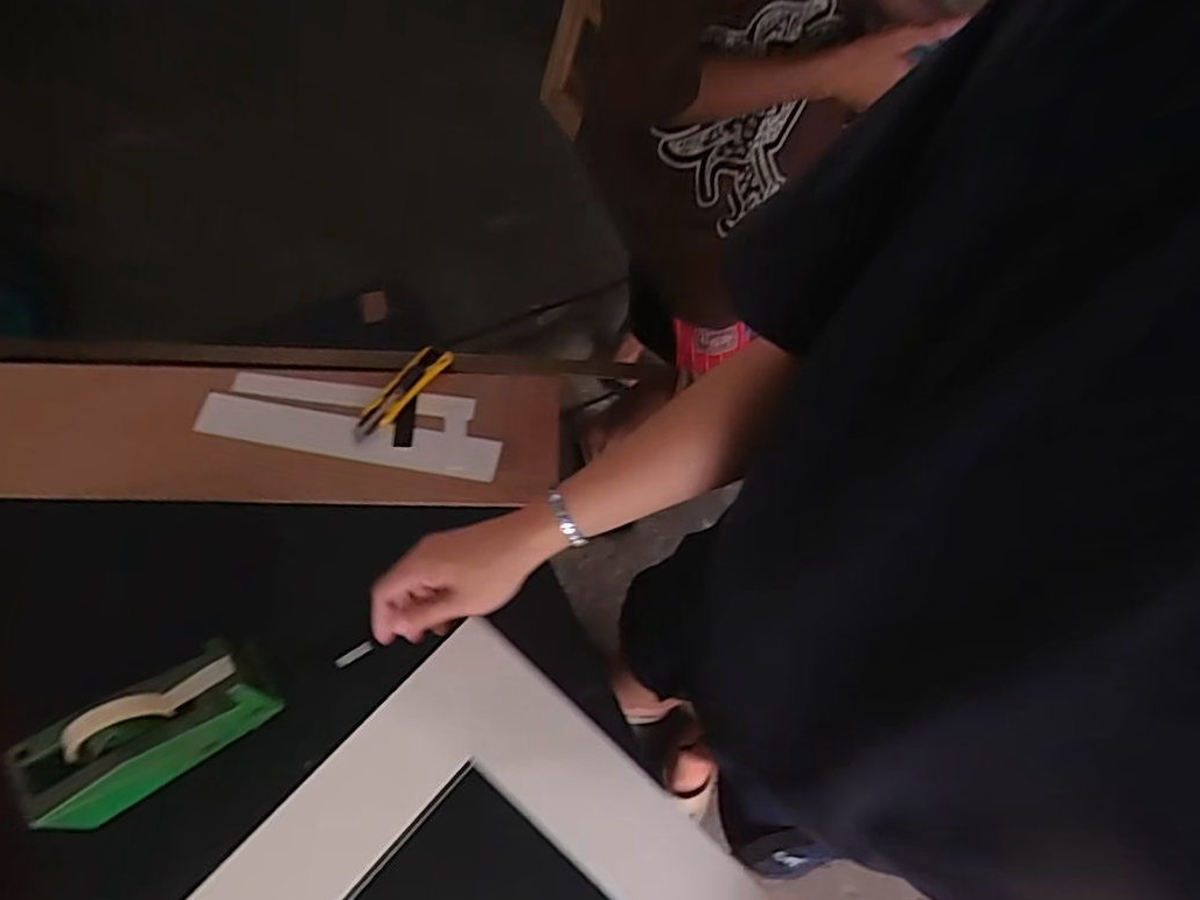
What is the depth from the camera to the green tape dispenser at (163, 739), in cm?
63.1
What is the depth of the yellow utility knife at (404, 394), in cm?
84.0
